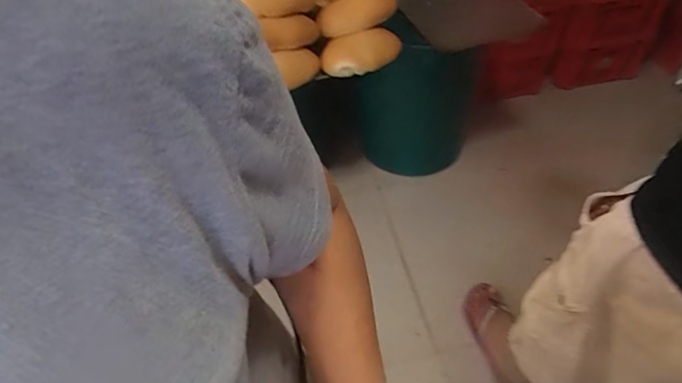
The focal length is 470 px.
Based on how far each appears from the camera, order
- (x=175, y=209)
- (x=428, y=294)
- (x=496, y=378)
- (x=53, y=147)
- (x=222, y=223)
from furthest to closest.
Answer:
1. (x=428, y=294)
2. (x=496, y=378)
3. (x=222, y=223)
4. (x=175, y=209)
5. (x=53, y=147)

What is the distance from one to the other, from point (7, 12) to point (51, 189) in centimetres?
5.4

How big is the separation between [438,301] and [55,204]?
1180 millimetres

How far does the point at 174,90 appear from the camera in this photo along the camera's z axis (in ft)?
0.555

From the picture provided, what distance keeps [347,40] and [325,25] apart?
0.066 metres

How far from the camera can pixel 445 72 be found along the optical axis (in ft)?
3.829

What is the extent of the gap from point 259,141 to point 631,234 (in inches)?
19.85

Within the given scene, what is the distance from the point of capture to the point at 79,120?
152mm

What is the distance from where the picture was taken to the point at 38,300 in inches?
6.05

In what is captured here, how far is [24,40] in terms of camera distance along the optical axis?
13.8 cm

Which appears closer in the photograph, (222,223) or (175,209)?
(175,209)

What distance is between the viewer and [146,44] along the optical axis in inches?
6.11

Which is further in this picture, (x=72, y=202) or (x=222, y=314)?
(x=222, y=314)

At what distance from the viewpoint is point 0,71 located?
0.451ft

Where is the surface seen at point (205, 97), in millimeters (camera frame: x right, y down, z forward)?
(-52, -36, 180)

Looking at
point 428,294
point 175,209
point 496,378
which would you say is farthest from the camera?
point 428,294

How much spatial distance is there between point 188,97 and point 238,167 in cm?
4.2

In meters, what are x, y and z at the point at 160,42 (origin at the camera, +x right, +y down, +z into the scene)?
(-0.061, -0.051, 0.158)

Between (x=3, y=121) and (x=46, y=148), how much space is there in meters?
0.014

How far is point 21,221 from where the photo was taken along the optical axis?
5.89 inches

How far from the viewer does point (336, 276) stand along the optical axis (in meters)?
0.338

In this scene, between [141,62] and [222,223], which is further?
[222,223]

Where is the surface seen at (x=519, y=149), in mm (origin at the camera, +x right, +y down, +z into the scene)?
(624, -148, 1632)
